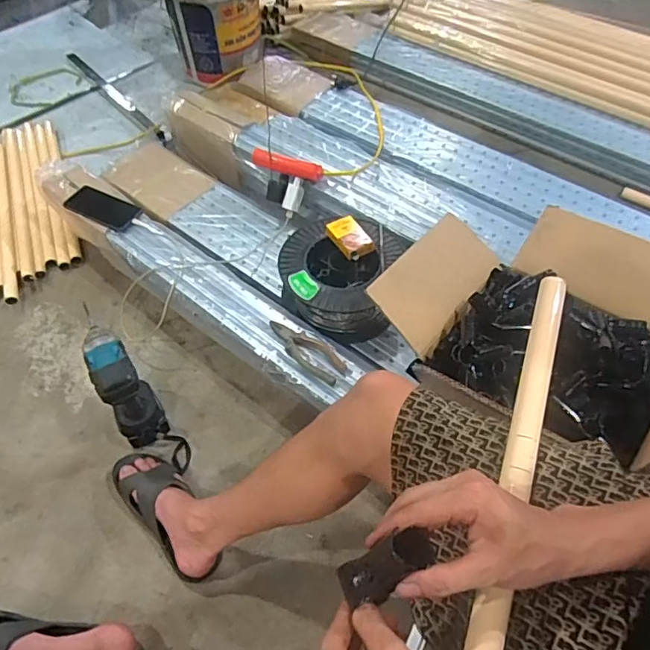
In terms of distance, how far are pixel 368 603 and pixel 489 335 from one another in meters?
0.516

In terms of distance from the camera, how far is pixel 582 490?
1.517 ft

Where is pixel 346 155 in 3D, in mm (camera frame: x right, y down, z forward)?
(53, -425, 1344)

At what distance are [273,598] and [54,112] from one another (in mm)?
1467

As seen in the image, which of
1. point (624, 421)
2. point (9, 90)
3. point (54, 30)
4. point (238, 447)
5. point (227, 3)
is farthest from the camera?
point (54, 30)

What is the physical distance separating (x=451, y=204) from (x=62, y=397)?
0.923 metres

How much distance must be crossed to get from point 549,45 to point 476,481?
1529 mm

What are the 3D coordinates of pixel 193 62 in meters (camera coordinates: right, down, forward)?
(-0.393, -0.783, 1.605)

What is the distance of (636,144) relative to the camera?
4.481 ft

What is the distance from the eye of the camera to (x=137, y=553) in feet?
2.883

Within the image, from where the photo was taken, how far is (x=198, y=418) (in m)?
1.018

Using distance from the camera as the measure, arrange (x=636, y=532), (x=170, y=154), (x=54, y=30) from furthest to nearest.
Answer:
(x=54, y=30), (x=170, y=154), (x=636, y=532)

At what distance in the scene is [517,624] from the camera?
0.428 metres

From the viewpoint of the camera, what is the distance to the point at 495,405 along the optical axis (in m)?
0.659

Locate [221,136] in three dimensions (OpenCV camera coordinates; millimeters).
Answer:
(-248, -451, 1281)

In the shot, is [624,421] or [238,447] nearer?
[624,421]

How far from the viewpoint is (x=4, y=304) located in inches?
46.26

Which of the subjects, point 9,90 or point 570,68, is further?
point 9,90

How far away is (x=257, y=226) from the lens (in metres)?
1.204

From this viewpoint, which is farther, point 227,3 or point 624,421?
point 227,3

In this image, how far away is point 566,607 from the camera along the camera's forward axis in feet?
1.340

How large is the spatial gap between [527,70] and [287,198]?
851mm

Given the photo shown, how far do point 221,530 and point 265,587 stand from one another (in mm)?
149
